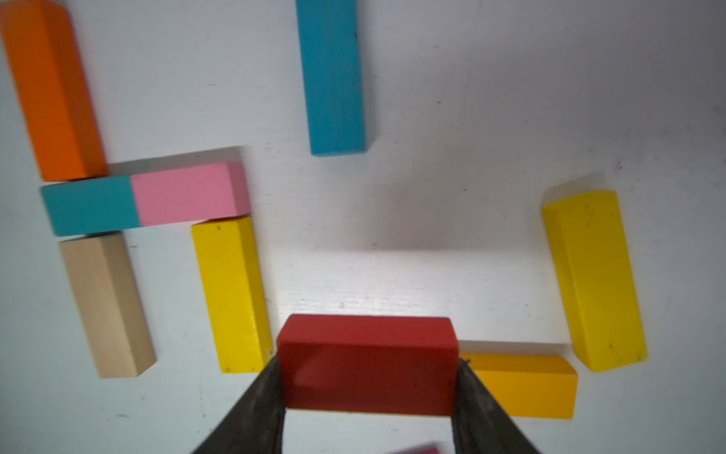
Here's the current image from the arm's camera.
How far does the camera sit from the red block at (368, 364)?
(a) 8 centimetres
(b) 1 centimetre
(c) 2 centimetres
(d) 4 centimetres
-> a
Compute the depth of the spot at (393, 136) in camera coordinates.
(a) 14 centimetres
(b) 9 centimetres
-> a
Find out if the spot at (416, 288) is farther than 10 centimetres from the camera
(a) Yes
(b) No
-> a
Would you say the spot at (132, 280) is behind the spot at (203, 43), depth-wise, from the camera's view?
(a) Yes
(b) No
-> a
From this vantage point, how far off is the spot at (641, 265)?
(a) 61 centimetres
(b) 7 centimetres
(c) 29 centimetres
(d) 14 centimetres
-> d
